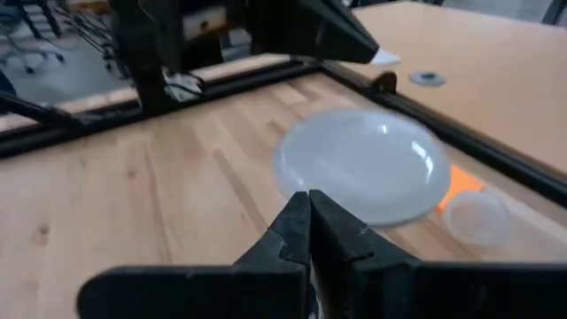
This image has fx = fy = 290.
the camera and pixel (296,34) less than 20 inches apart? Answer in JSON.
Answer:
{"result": true}
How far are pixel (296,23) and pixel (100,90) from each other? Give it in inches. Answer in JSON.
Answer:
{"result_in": 104.5}
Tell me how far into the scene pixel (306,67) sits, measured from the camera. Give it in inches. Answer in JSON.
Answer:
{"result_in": 26.0}
